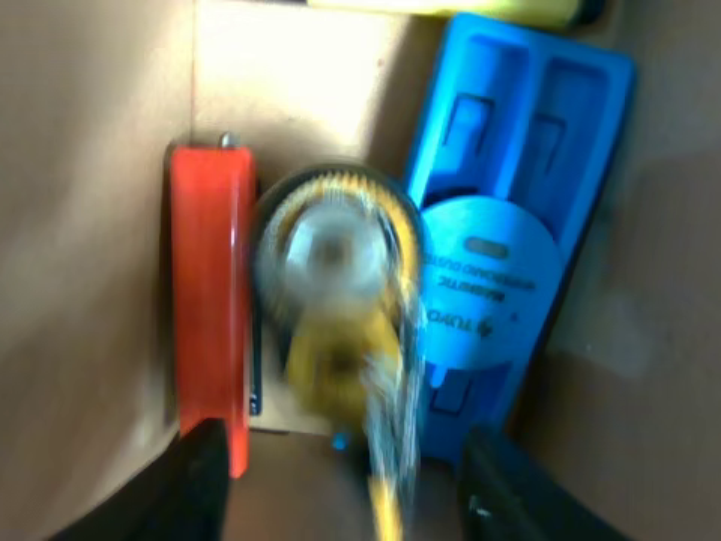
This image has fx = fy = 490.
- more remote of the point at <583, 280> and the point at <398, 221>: the point at <583, 280>
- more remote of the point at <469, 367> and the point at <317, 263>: the point at <469, 367>
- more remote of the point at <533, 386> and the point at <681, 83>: the point at <533, 386>
